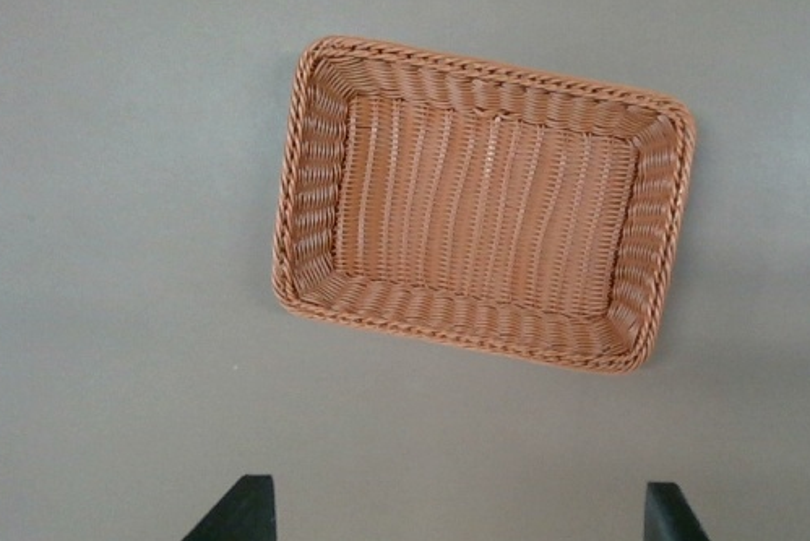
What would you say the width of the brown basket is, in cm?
24.3

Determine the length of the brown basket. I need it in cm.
34.3

